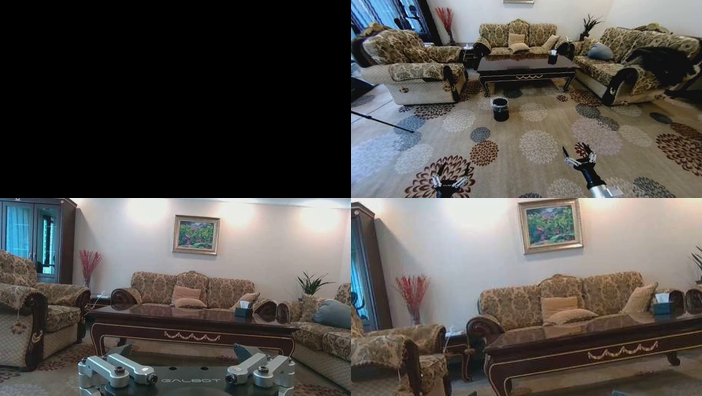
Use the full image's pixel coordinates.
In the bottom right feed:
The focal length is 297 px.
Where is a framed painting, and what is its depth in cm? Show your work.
Location: (550, 225)
Opposite edges: (521, 228), (580, 221)
Span in pixels = sqrt((580 - 521)^2 + (228 - 221)^2) = 59 px
Physical span ≈ 78.3 cm
Distance from the camera = focal length * physical span / span in pixels = 297 * 78.3 / 59 = 394.2 cm
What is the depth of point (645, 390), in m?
2.105
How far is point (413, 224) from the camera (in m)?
3.716
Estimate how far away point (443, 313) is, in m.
3.809
